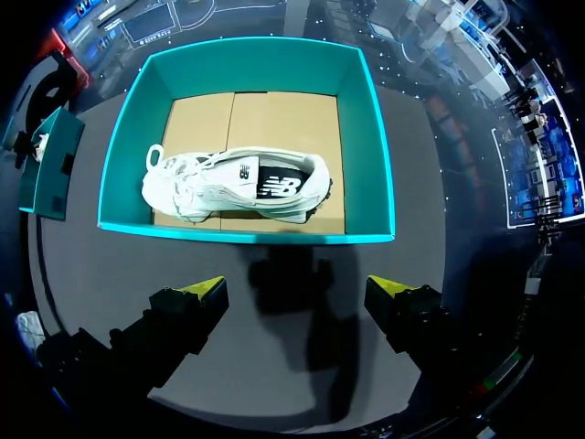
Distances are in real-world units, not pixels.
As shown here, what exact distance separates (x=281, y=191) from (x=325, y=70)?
23.6 cm

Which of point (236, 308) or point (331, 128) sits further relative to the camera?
point (331, 128)

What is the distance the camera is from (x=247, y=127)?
32.4 centimetres

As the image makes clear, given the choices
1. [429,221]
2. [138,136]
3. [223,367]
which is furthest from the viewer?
[429,221]

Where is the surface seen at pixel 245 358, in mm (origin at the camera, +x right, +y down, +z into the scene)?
(-97, 280, 279)

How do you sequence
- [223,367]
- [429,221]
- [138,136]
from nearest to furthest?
1. [138,136]
2. [223,367]
3. [429,221]

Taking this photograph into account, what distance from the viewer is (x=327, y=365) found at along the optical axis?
29.5 cm

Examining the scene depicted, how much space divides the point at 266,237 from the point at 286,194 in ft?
0.351

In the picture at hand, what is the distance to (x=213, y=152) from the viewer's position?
31.2cm

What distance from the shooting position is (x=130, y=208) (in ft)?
0.729

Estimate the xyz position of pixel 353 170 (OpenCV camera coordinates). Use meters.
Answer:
(0.089, -0.064, 0.294)

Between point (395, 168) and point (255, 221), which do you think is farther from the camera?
point (395, 168)

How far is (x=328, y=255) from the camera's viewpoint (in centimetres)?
32.2

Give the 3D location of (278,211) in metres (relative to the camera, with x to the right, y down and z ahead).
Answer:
(-0.023, 0.001, 0.236)

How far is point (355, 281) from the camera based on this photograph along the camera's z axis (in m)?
0.323

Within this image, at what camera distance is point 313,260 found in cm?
31.8

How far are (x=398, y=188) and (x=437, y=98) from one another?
0.413 meters

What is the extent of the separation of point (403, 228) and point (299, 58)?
37.2 centimetres

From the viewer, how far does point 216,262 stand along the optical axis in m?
0.297

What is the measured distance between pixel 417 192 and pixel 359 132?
211 millimetres

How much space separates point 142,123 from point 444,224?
2.161 ft

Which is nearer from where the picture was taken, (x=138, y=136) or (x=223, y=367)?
(x=138, y=136)

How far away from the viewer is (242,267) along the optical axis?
11.90 inches
